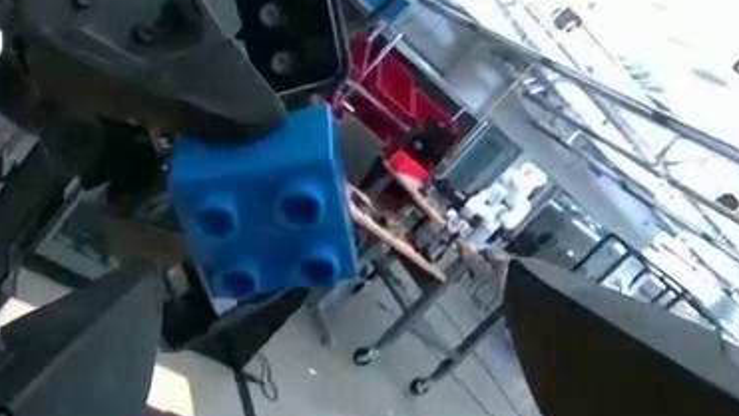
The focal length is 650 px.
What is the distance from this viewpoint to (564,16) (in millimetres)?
5200

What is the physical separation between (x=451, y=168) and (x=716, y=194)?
1.87 metres

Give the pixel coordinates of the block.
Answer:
(259, 215)

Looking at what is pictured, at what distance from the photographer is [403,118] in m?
4.92

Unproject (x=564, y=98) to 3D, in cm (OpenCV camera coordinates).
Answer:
(151.6, -87.6, 532.4)

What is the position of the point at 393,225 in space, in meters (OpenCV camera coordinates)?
(0.132, 0.108, 4.133)

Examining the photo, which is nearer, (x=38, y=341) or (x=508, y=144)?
(x=38, y=341)

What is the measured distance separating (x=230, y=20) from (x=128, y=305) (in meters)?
0.11

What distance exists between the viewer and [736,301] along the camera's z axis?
4939mm

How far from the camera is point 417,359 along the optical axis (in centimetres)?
486.2

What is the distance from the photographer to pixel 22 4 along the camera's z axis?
14.8 cm

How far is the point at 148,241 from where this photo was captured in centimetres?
17.8

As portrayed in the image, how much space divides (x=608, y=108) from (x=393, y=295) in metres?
2.26

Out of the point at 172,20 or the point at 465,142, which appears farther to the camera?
the point at 465,142

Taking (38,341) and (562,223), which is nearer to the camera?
(38,341)

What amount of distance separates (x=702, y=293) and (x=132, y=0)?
215.77 inches

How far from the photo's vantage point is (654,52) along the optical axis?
5.01 meters

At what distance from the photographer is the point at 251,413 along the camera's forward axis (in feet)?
8.90
